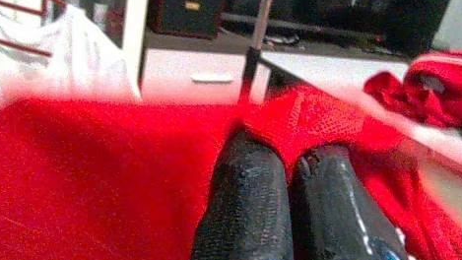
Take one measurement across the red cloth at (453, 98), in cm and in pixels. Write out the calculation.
Actual span ≈ 15.1 cm
Opposite edges: (453, 52), (453, 126)
Span in pixels = 126 - 52 = 74 px
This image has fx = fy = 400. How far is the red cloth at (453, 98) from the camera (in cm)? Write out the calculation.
Distance = focal length * actual span / span in pixels = 400 * 15.1 / 74 = 81.6 cm
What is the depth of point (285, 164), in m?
0.07
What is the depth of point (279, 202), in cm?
6.4
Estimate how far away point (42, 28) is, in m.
0.56
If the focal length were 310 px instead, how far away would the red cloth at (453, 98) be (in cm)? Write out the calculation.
Distance = focal length * actual span / span in pixels = 310 * 15.1 / 74 = 63.3 cm
